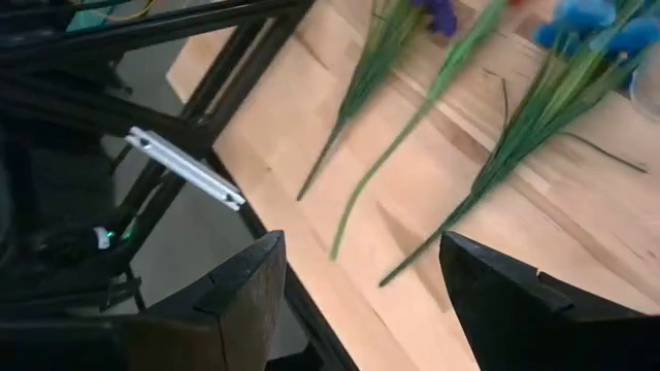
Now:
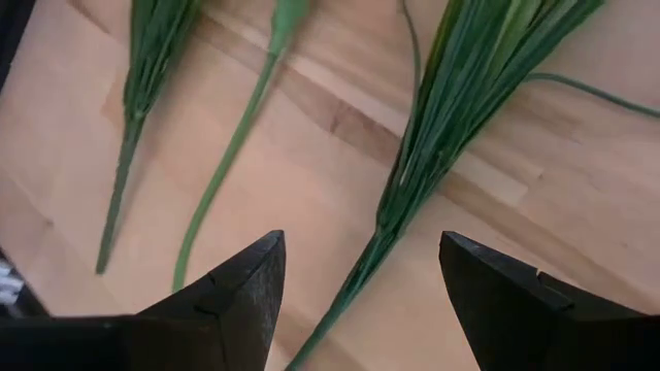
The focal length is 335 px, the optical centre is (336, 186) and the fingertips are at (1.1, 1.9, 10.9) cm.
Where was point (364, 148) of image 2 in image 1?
[469, 153]
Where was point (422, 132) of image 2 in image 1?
[501, 150]
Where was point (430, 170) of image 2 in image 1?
[501, 169]
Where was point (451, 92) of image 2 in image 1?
[519, 133]
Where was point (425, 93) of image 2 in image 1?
[507, 132]
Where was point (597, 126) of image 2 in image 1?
[590, 161]
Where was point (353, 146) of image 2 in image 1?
[462, 152]
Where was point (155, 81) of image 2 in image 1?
[359, 103]
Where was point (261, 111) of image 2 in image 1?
[414, 127]
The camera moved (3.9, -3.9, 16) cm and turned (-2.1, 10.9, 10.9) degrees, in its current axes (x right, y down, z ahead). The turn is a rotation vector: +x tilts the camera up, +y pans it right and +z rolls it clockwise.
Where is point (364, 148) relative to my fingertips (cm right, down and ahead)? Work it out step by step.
Same point in image 1: (469, 153)
Lens distortion: small
Without the rotation = (469, 153) rotated by (2.1, -10.9, -10.9) degrees = (391, 125)
Parallax in x = 391 - 364 = 27 px
Pixels from centre = 391 - 336 = 55 px
Depth = (focal length * move right - pixels from centre * move ahead) / parallax = (335 * 3.9 - 55 * 16) / 27 = (1306.5 - 880) / 27 = 426.5 / 27 = 15.8 cm
Right of the camera = (x - centre x) * depth / focal length = (364 - 336) * 15.8 / 335 = 1.3 cm
Down from the camera = (y - centre y) * depth / focal length = (148 - 186) * 15.8 / 335 = -1.8 cm
Offset = (right, down, depth) - fingertips = (1.3, -1.8, 15.8) - (1.1, 1.9, 10.9) = (0.2, -3.7, 4.9) cm
Between the fingers? no
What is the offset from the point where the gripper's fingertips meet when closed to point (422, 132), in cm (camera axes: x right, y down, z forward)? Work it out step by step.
Same point in image 1: (501, 150)
Lens distortion: small, but the shift is too small to rely on once the turn is undone
Depth by eye: about 11.7 cm
Right of the camera = (x - centre x) * depth / focal length = (422 - 336) * 11.7 / 335 = 3.0 cm
Down from the camera = (y - centre y) * depth / focal length = (132 - 186) * 11.7 / 335 = -1.9 cm
Offset = (right, down, depth) - fingertips = (3.0, -1.9, 11.7) - (1.1, 1.9, 10.9) = (1.9, -3.8, 0.8) cm
Between the fingers? no
